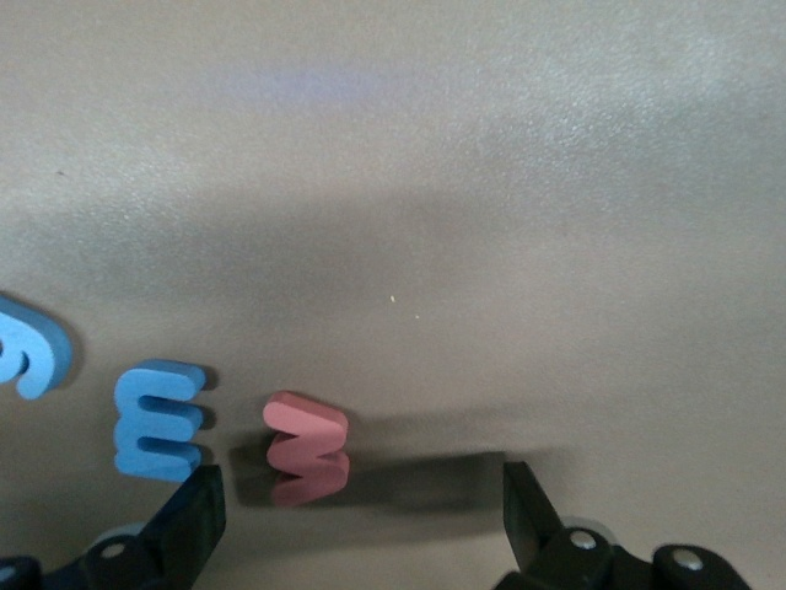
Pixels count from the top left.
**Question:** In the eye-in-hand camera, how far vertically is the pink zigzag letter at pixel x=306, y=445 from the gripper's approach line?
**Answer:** Jog 1.7 cm up.

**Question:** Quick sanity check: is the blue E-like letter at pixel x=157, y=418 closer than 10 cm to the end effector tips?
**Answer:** yes

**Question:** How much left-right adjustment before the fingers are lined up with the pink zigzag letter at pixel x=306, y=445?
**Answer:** About 1.7 cm left, I think.

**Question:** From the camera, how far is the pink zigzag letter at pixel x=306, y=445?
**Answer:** Close to 14.4 cm.

